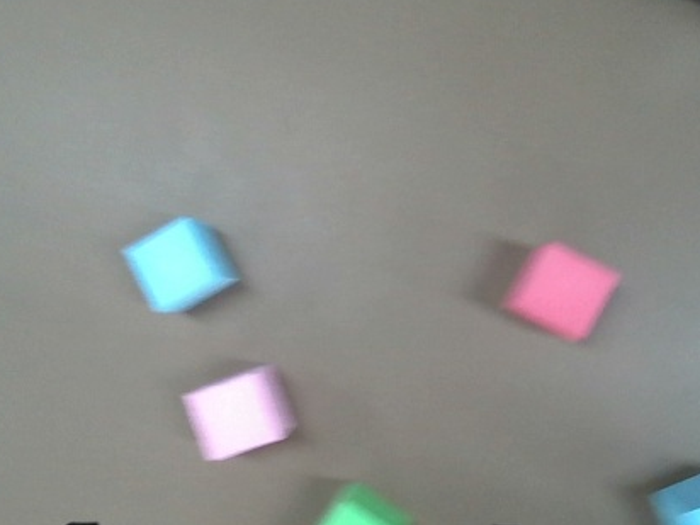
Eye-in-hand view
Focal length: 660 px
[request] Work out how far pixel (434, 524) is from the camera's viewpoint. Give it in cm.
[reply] 58.1 cm
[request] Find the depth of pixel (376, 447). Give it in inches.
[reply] 23.1 in
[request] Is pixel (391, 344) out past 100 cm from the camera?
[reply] no
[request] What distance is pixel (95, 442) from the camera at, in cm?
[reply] 60.4 cm
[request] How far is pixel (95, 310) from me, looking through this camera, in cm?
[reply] 61.0 cm
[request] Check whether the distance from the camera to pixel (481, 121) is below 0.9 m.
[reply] yes
